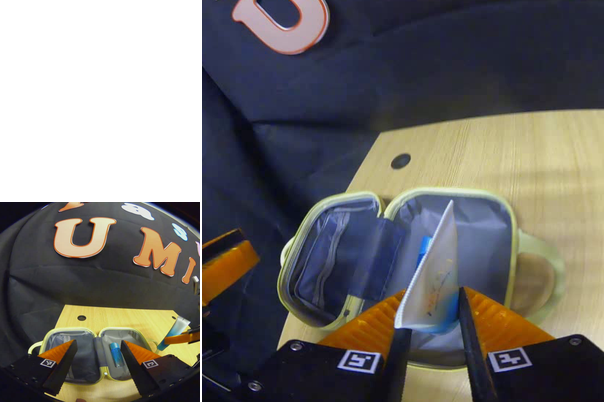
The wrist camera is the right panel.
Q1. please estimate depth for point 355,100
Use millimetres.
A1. 536 millimetres

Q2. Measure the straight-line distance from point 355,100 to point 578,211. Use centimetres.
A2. 55.9 centimetres

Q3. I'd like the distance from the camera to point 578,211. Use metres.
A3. 0.304 metres

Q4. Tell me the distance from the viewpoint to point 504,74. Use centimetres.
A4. 35.8 centimetres

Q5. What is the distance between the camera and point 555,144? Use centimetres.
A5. 39.5 centimetres

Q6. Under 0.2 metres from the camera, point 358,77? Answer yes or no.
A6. no

